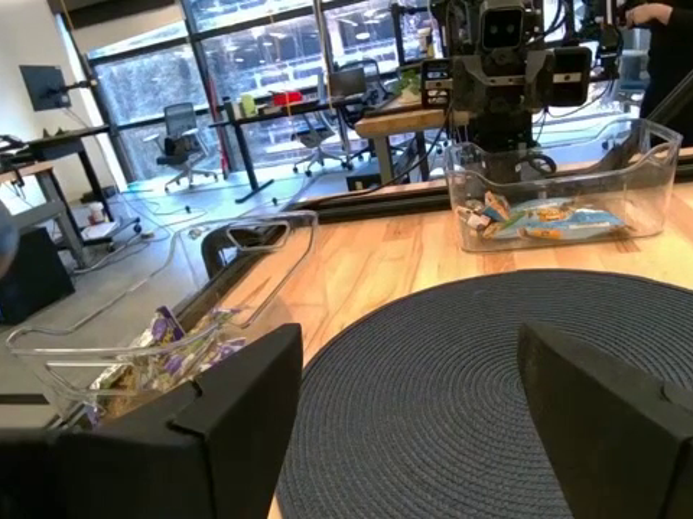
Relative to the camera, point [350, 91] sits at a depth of 428 cm.
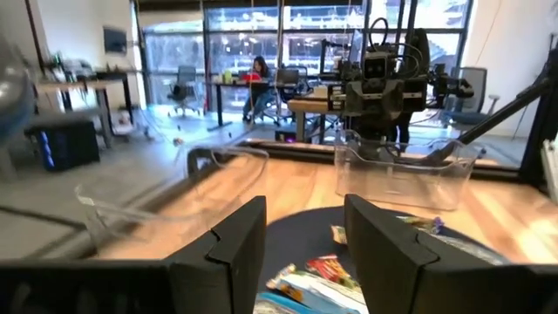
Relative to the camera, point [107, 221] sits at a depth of 43 cm.
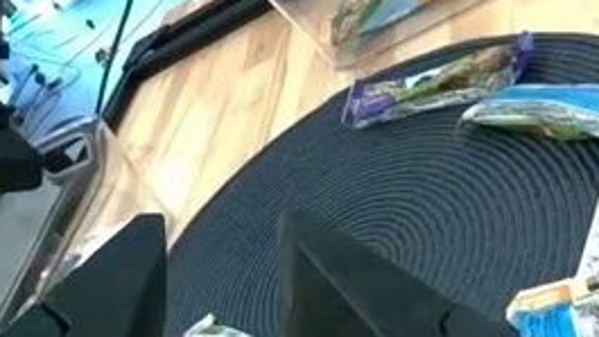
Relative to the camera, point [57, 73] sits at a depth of 421 cm.
